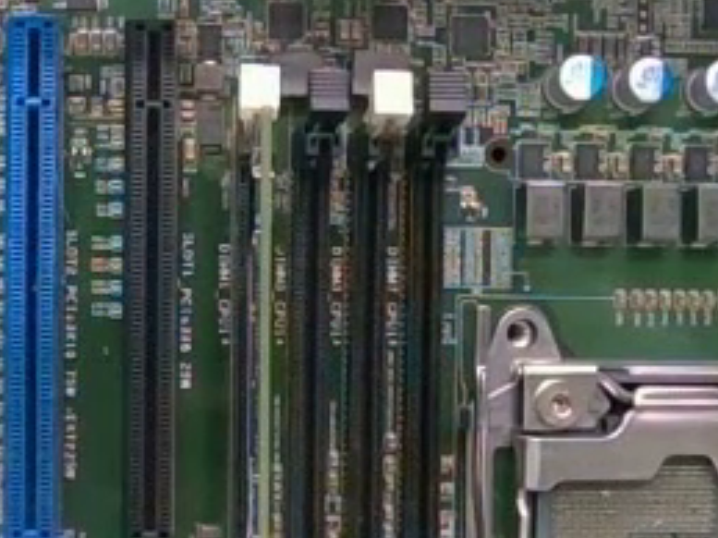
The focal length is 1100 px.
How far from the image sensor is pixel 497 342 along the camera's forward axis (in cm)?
20.5

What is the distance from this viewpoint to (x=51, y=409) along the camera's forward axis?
0.19m

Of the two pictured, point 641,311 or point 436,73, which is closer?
point 436,73

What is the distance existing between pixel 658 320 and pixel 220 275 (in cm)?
8.2

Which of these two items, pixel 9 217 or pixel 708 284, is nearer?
pixel 9 217

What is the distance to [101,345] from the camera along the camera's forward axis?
194mm

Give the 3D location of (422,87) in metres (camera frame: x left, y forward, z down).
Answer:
(-0.010, 0.192, -0.031)

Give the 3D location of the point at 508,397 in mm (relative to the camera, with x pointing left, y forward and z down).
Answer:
(-27, 203, 24)

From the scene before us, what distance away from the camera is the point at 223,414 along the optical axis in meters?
0.20

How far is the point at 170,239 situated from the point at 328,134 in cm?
3.4

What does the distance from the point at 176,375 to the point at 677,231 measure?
9.4cm

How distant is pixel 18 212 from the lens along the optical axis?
0.611 ft

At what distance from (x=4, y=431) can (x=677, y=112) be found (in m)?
0.14

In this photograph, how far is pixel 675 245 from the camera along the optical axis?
21.1 cm

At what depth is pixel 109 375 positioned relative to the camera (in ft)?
0.64

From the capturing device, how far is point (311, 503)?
0.20m

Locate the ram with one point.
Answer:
(270,511)
